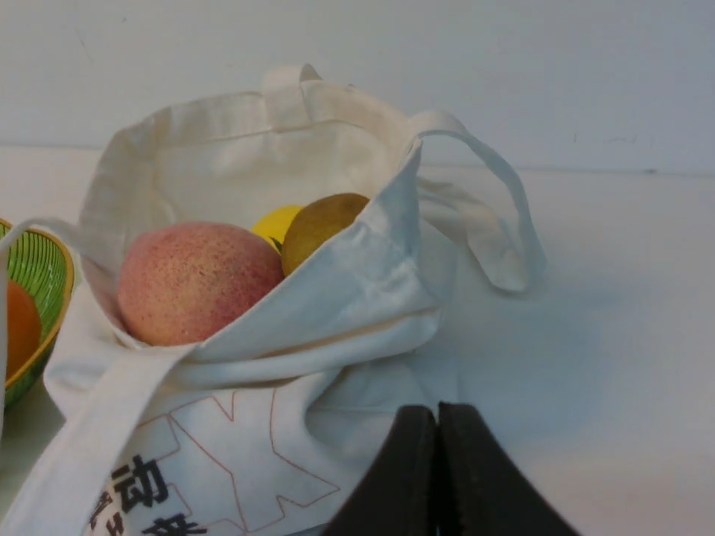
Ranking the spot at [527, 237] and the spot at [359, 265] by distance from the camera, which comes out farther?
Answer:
spot at [527, 237]
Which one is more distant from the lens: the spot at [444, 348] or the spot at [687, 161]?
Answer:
spot at [687, 161]
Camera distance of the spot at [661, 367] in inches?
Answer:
14.1
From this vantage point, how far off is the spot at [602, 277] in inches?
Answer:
16.9
